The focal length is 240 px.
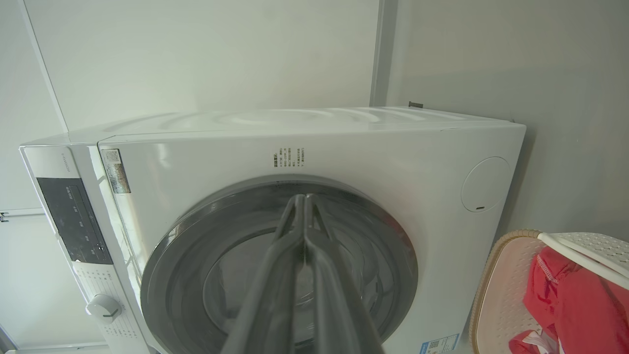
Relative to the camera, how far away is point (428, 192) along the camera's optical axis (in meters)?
0.404

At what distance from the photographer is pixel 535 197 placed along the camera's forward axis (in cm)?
43.0

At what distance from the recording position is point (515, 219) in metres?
0.445

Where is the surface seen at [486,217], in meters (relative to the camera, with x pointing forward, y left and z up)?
(0.441, -0.324, -0.078)

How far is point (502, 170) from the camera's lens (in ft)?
1.320

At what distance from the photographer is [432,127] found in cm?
36.6

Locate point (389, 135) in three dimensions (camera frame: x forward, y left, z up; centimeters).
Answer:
(35.9, -11.5, 6.0)

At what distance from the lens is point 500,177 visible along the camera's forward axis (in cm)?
40.8

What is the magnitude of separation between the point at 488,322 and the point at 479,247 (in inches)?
5.81

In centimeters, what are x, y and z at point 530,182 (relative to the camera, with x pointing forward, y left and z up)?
(42.3, -39.7, -1.2)

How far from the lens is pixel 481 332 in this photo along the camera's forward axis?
1.231ft

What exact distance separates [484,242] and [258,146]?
0.471m

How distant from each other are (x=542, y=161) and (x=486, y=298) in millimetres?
259

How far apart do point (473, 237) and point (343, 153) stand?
0.321 meters

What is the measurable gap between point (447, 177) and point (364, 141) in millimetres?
161

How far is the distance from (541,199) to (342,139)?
39.5 centimetres

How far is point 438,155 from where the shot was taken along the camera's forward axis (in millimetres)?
380

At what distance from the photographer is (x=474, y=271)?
500 mm
